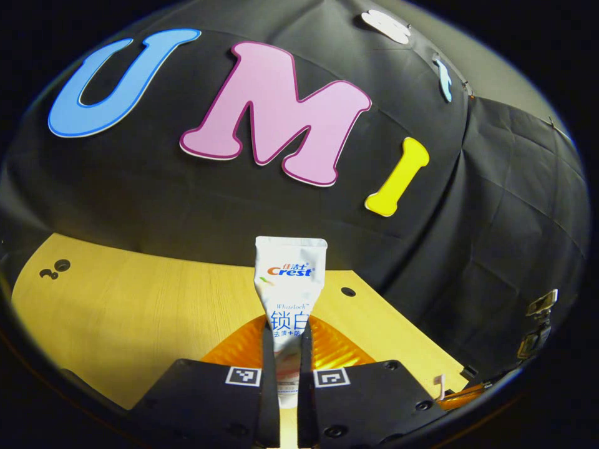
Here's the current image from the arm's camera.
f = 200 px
> camera to the toothpaste @ (289, 280) distance pls
(Unit: m) Roughly is fine.
0.13 m.
> Guess how far the spot at (356, 197) is from the lens. (Unit: m) Roughly is fine.
0.53 m.
> Which has the larger depth value, the spot at (396, 339) or the spot at (197, 102)?
The spot at (396, 339).
> Measure the spot at (309, 232) to the toothpaste @ (289, 280), straight line. (Unit: m) Roughly is fine.
0.42 m.
> Seen from the camera, which is farther off, the spot at (309, 232) or the spot at (185, 305)?
The spot at (309, 232).
> Are the camera and the spot at (172, 177) separated by more than 0.2 m? Yes or no?
Yes.
> Work out how far the spot at (420, 164) is from the camera's viewpoint. (Unit: m) Roughly is fine.
0.55 m.
